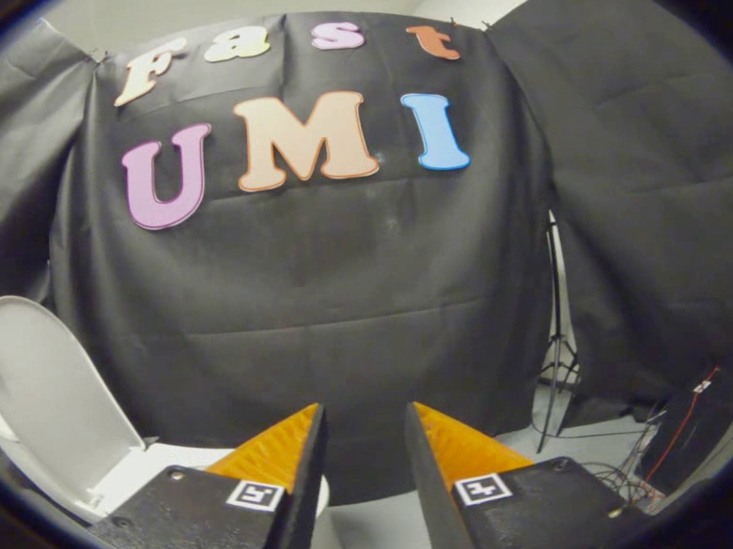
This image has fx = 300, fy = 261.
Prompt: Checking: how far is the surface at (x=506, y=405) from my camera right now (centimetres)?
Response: Approx. 87.3 centimetres.

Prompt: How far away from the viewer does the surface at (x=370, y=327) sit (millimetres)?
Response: Approx. 676 millimetres.

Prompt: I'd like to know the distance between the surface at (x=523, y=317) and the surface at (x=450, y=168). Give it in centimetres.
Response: Approx. 54.4 centimetres.

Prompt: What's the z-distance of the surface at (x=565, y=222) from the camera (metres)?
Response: Approx. 0.890 metres.

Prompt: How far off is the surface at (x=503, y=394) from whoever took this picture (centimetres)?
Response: Approx. 83.9 centimetres.

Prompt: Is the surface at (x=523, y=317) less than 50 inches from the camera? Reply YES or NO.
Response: YES.

